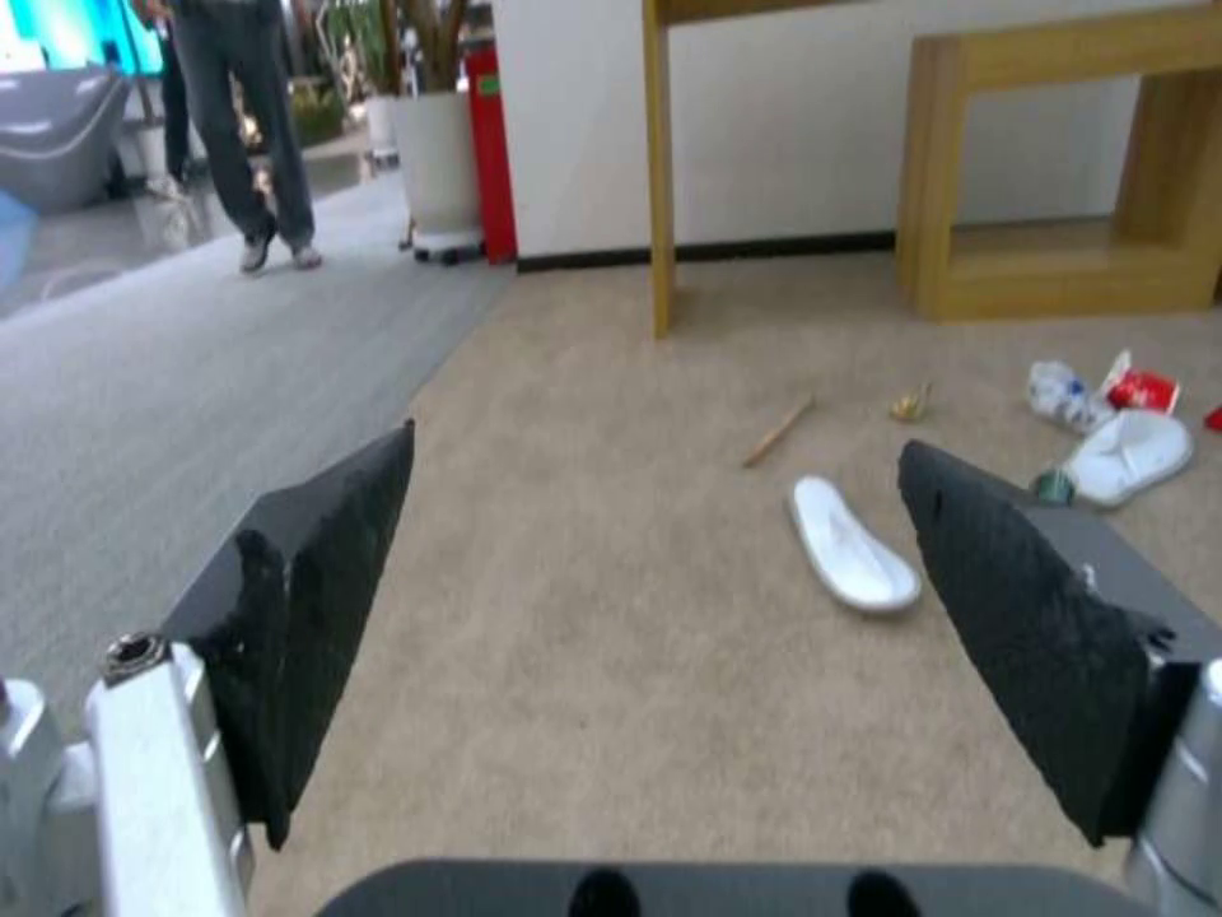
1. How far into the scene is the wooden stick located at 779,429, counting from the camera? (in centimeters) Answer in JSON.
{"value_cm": 111.4}
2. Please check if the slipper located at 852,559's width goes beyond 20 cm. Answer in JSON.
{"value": false}
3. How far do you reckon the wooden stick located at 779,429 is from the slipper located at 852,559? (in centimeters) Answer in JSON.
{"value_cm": 34.5}
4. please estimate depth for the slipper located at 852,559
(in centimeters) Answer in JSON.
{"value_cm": 79.8}
